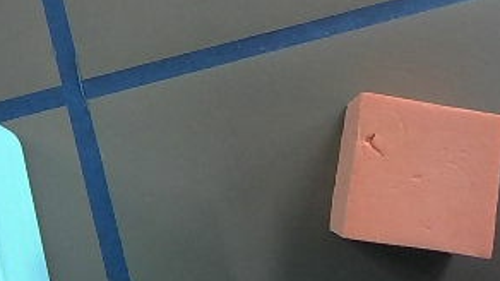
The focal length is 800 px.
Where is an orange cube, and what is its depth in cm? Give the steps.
Position in the image: (420, 163)
Edges: (409, 245), (430, 103)
Span in pixels = √((430 - 409)² + (245 - 103)²) = 144 px
Real span ≈ 5.9 cm
Distance from the camera = focal length × real span / span in pixels = 800 × 5.9 / 144 = 32.8 cm
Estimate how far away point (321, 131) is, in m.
0.390
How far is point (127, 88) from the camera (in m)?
0.387
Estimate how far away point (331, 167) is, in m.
0.388
